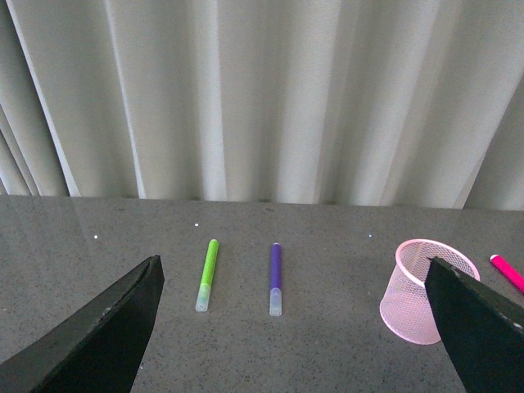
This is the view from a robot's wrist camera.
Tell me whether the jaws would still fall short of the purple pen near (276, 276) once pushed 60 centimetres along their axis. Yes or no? No
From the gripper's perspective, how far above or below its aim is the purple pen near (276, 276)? You need 26.2 centimetres down.
